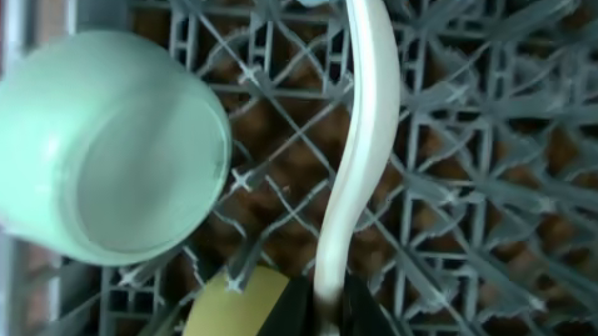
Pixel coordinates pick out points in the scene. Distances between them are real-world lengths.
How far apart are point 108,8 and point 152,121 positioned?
0.120 meters

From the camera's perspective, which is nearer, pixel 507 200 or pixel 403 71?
pixel 507 200

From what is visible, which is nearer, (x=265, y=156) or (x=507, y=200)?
(x=507, y=200)

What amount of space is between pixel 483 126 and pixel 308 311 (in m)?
0.235

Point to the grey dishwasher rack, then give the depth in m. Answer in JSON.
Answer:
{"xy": [554, 172], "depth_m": 0.278}

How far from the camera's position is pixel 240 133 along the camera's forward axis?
291 mm

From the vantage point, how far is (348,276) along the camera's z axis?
90mm

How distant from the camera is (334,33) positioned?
26.9 cm

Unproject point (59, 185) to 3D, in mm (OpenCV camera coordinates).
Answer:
(-91, 6, 161)

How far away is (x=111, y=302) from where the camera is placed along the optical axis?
291 mm

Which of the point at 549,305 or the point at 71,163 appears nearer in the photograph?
the point at 71,163

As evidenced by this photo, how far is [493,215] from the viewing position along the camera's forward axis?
0.281m

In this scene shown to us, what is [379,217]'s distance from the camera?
0.291 m

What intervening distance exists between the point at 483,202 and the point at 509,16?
13.0cm

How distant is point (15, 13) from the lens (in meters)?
0.190

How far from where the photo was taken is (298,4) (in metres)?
0.272

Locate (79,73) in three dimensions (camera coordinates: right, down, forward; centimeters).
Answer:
(-8.9, -3.9, 16.9)

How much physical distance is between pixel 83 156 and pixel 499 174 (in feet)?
0.830

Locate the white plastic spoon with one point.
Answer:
(367,85)
